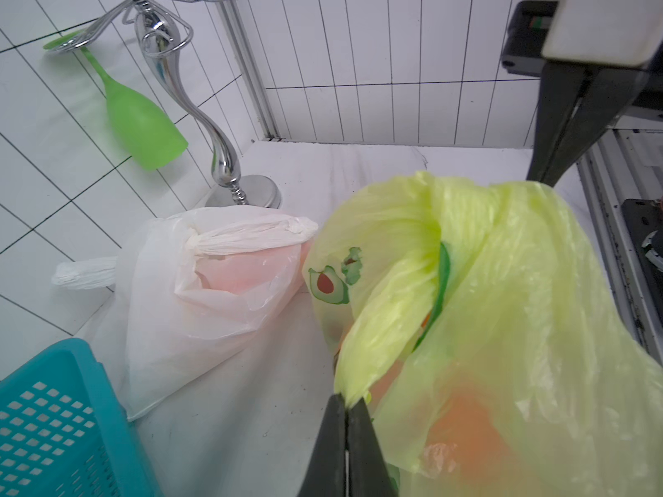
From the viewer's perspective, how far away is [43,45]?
1.172 feet

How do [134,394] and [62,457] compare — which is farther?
[62,457]

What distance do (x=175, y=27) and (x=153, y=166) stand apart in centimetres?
19.3

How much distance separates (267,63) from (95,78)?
1.138 feet

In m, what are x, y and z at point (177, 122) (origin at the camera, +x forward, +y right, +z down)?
(0.549, -0.295, -0.226)

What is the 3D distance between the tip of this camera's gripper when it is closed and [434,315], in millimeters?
43

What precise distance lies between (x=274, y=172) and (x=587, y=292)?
582mm

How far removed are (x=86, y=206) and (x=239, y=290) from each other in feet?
1.02

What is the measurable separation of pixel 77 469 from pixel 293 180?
1.578ft

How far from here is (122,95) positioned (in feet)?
1.35

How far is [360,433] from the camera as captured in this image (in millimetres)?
74

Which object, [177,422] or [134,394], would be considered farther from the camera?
[177,422]

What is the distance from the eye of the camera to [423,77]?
0.55m

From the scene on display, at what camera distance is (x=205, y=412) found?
31.4 centimetres

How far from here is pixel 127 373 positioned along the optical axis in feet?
0.90

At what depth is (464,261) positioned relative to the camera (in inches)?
3.62

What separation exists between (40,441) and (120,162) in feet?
1.21

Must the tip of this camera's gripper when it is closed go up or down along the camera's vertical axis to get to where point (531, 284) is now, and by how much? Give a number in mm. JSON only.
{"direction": "up", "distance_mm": 40}

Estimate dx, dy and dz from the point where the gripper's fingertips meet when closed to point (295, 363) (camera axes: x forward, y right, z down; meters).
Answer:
(0.235, -0.046, 0.077)

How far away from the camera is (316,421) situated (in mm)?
288

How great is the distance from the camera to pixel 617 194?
15.69 inches

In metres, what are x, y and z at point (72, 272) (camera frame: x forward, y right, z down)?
(0.375, -0.335, 0.029)

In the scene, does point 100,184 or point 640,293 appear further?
point 100,184

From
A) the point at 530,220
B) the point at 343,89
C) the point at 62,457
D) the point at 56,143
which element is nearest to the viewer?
the point at 530,220

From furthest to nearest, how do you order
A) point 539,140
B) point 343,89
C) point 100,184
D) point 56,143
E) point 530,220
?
point 343,89 > point 100,184 > point 56,143 > point 539,140 > point 530,220

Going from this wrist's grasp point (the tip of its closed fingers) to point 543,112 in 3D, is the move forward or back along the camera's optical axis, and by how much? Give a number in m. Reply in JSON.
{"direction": "forward", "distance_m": 0.062}

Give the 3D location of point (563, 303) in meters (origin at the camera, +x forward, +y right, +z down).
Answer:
(0.087, 0.075, 0.017)
